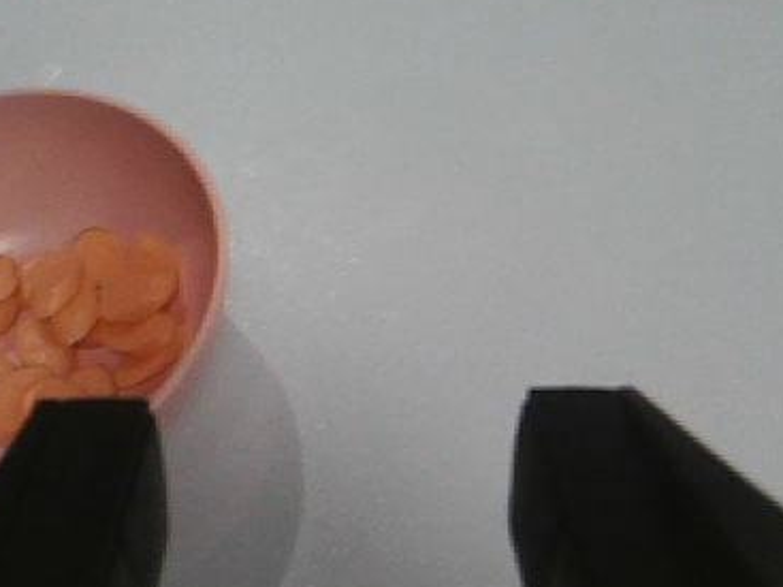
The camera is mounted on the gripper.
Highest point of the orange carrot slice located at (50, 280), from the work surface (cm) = 2.5
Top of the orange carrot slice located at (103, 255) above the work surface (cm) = 2.3
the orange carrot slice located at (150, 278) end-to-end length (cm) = 2.9
